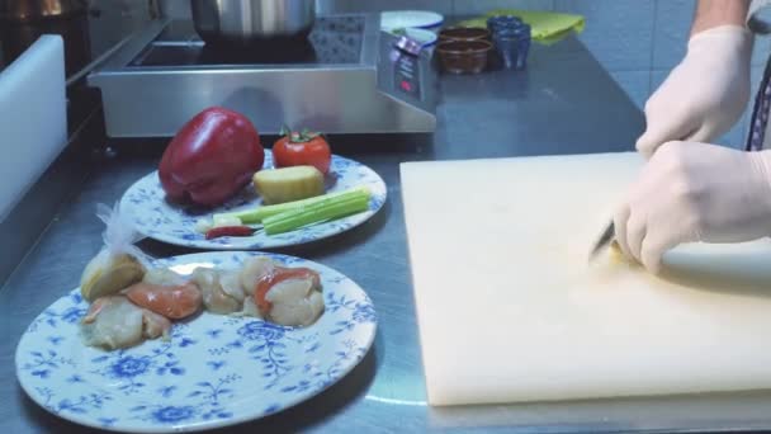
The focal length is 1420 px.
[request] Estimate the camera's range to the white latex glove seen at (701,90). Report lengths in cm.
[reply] 143.1 cm
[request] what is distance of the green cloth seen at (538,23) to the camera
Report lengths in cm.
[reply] 210.7 cm
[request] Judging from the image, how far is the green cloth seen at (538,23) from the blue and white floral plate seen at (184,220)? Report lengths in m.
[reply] 0.850 m
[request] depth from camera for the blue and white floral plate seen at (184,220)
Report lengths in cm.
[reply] 143.5 cm
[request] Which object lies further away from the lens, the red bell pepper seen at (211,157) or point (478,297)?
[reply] the red bell pepper seen at (211,157)
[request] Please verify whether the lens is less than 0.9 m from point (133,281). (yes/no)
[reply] no
